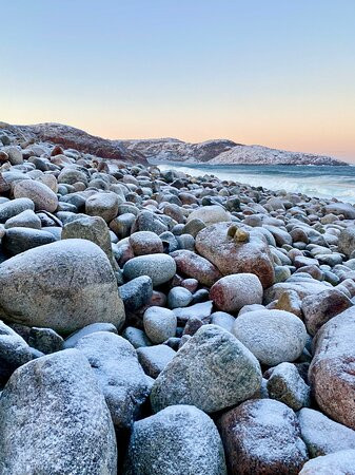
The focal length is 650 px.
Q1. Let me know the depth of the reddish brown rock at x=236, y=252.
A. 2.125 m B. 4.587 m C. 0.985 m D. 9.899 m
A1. B.

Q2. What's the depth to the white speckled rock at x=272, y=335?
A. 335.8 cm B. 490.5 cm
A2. A.

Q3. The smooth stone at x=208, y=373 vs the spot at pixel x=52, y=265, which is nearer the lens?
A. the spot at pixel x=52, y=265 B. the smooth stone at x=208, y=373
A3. B.

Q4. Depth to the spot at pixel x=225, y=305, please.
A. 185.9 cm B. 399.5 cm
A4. B.

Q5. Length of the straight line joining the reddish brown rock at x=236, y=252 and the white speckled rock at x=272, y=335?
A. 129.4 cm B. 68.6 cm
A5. A.

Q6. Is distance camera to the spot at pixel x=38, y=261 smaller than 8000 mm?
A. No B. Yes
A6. B.

